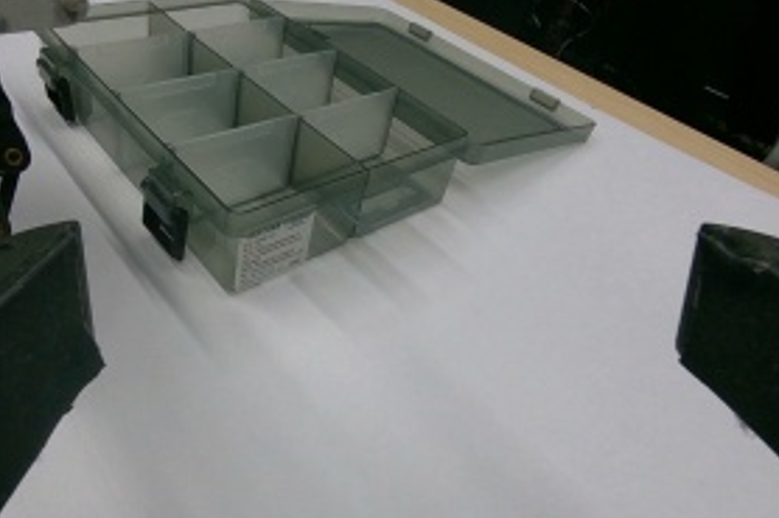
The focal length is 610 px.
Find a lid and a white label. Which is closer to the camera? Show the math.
Lid: at (516, 121), depth ≈ 38.3 cm
White label: at (273, 250), depth ≈ 23.4 cm
Depths: 23.4 < 38.3
Closer: white label
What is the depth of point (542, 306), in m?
0.258
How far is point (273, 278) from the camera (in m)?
0.247
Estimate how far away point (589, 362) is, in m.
0.237
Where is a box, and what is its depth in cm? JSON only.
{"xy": [287, 116], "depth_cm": 26.7}
